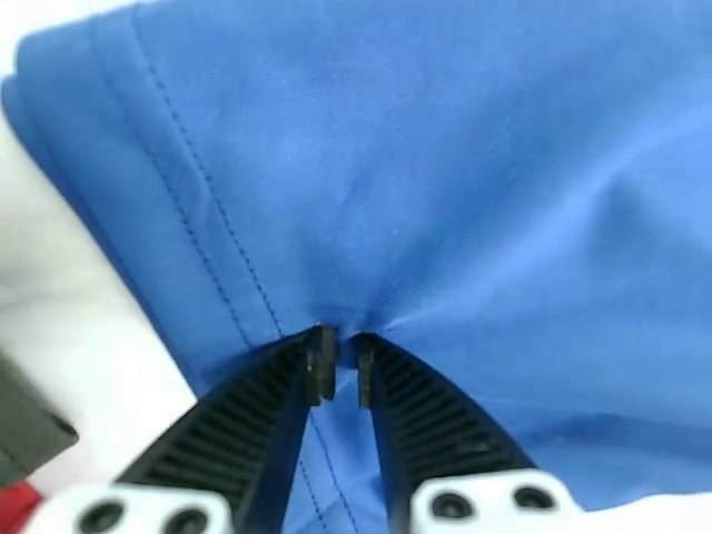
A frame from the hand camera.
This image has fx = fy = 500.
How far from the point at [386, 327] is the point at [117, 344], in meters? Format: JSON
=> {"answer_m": 0.063}
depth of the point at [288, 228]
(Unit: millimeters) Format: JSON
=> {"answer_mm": 109}
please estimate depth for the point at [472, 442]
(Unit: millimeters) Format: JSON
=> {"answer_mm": 84}
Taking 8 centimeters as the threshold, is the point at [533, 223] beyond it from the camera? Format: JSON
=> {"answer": true}
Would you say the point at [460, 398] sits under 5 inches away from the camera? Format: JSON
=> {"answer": true}
